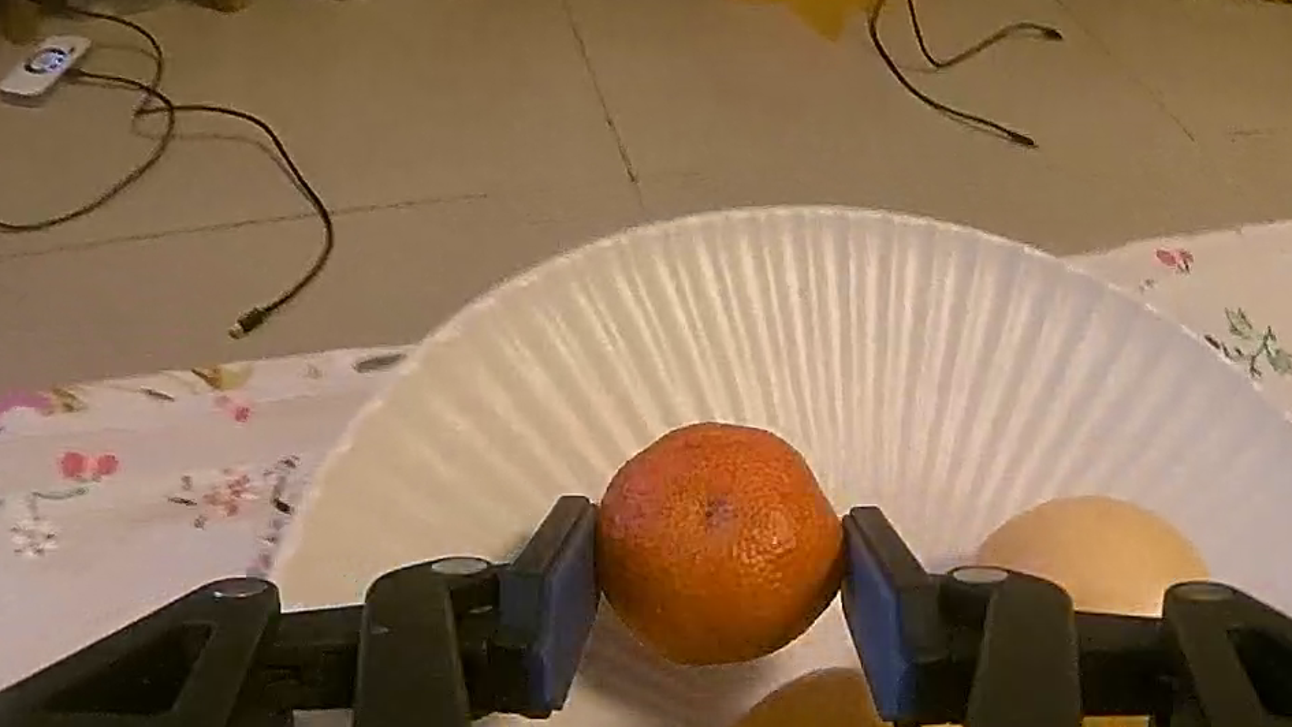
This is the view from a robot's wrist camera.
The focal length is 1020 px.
Suppose a robot drags the white ribbed plate at (887, 314) a little to the right. Relative to the image, is that toward the centre or away from the centre?
away from the centre
If you had to point to where the white ribbed plate at (887, 314) is, would you point left or right of centre?
right
